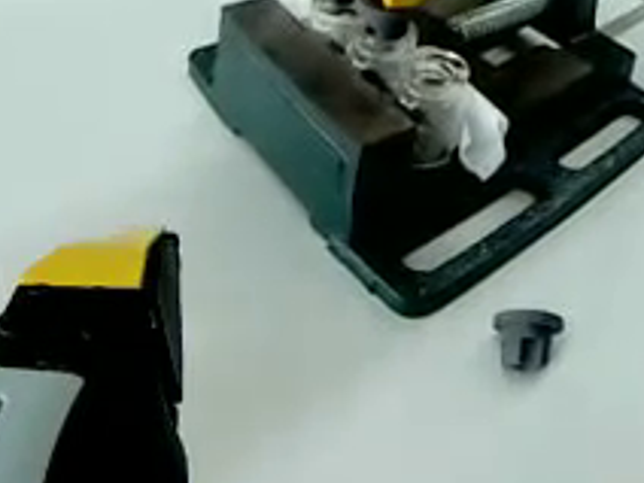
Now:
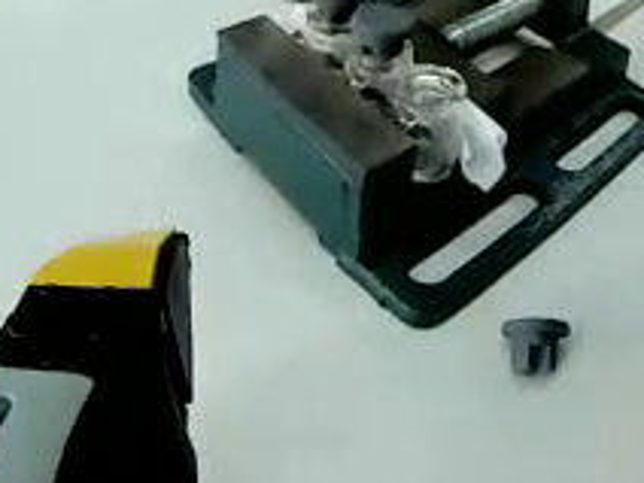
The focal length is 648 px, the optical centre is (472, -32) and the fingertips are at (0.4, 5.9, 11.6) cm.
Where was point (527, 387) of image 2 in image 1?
[518, 382]
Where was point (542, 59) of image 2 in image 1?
[546, 57]
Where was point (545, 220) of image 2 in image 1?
[543, 215]
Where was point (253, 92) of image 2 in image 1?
[255, 71]
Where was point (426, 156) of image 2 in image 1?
[425, 141]
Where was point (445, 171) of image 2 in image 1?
[443, 157]
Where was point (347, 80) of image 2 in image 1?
[349, 61]
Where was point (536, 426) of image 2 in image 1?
[528, 423]
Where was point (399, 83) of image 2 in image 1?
[401, 65]
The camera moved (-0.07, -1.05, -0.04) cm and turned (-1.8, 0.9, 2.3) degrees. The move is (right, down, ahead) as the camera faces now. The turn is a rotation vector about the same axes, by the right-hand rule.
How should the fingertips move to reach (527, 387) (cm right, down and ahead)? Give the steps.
Same point in image 1: (518, 382)
Lens distortion: too large to triangulate
Estimated depth ~ 15.0 cm
Right of the camera ~ 1.5 cm
Down from the camera ~ 11.5 cm
Offset = (right, down, depth) - fingertips = (1.5, 11.5, 15.0) - (0.4, 5.9, 11.6) = (1.1, 5.6, 3.4) cm
Would the fingertips close on that exact spot? no
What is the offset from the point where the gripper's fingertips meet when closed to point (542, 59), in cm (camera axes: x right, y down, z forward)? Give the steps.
Same point in image 1: (546, 57)
Lens distortion: small
With the camera's turn undone = (546, 57) rotated by (1.8, -0.9, -2.3) degrees = (539, 33)
Parallax in y = 33 - 59 = -26 px
Pixels from centre = 33 - (-32) = 65 px
Depth = (focal length * move down - pixels from centre * move ahead) / parallax = (648 * (-1.05) - 65 * (-0.04)) / (-26) = (-680.4 - (-2.6)) / (-26) = -677.8 / (-26) = 26.1 cm
Right of the camera = (x - centre x) * depth / focal length = (542 - 472) * 26.1 / 648 = 2.8 cm
Down from the camera = (y - centre y) * depth / focal length = (59 - (-32)) * 26.1 / 648 = 3.7 cm
Offset = (right, down, depth) - fingertips = (2.8, 3.7, 26.1) - (0.4, 5.9, 11.6) = (2.4, -2.2, 14.5) cm
Would the fingertips close on that exact spot? no
